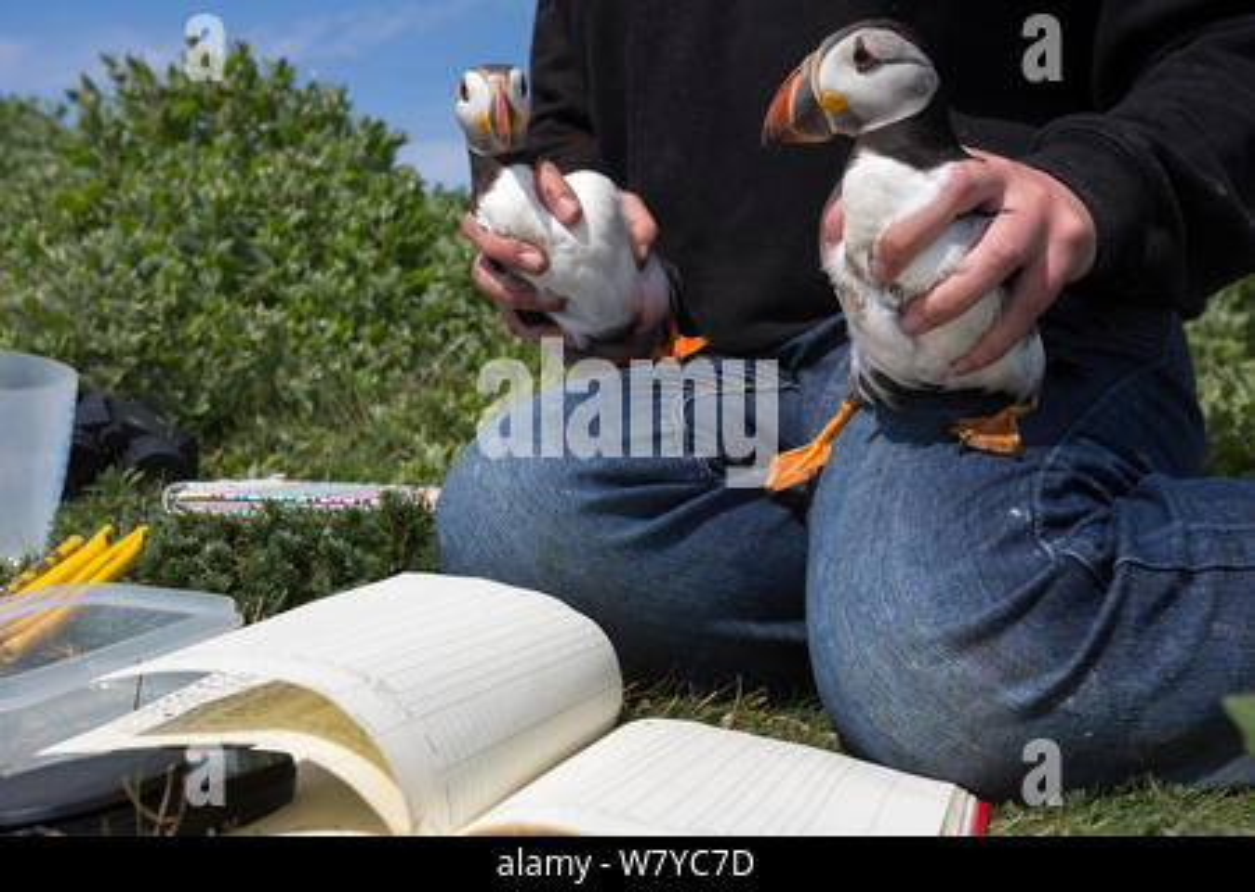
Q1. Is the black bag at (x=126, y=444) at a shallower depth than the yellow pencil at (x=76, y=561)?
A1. No.

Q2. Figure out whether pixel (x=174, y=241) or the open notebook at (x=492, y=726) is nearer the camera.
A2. open notebook at (x=492, y=726)

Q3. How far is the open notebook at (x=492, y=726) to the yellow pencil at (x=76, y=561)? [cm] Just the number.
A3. 36.0

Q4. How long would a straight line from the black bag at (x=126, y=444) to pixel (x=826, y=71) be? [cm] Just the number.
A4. 77.7

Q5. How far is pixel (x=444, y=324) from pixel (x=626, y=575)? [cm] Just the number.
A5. 86.5

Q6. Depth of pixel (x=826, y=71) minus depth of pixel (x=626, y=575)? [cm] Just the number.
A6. -18.9

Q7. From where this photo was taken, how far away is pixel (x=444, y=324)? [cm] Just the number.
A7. 175.0

